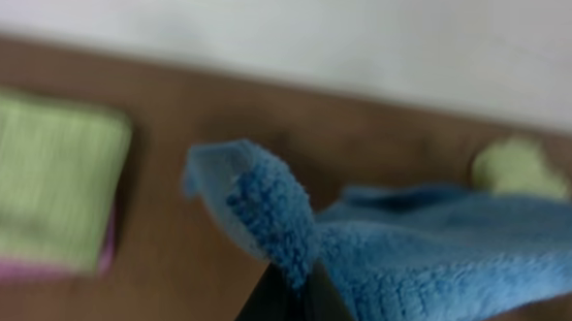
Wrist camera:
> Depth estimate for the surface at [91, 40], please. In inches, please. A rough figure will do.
16 in
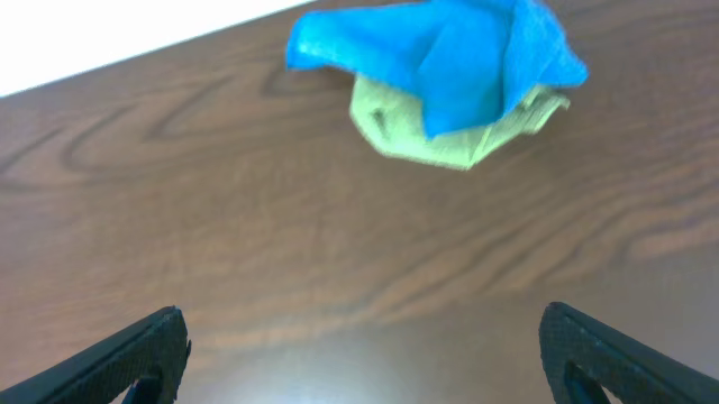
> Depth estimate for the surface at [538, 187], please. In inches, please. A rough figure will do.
13 in
